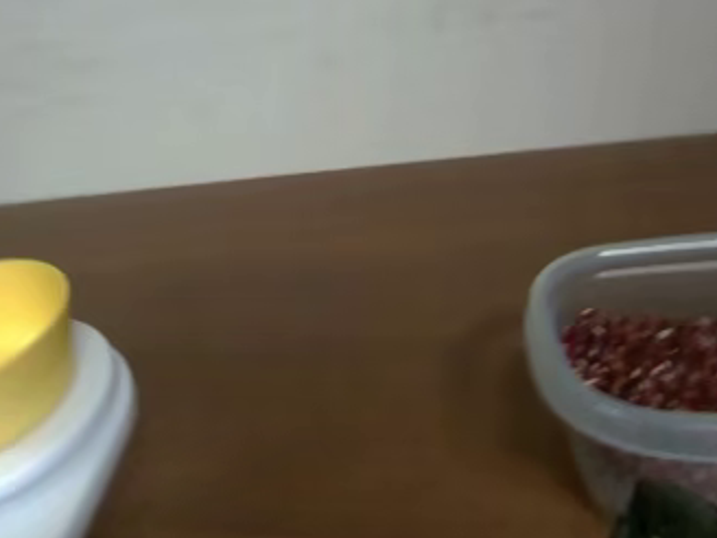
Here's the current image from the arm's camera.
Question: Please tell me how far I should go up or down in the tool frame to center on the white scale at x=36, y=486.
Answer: 15.9 cm down

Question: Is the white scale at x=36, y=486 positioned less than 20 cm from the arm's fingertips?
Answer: No

